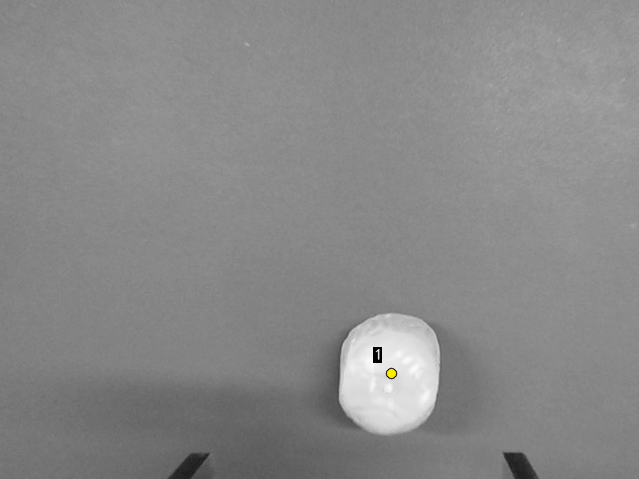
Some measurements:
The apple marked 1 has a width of 6.3 cm.
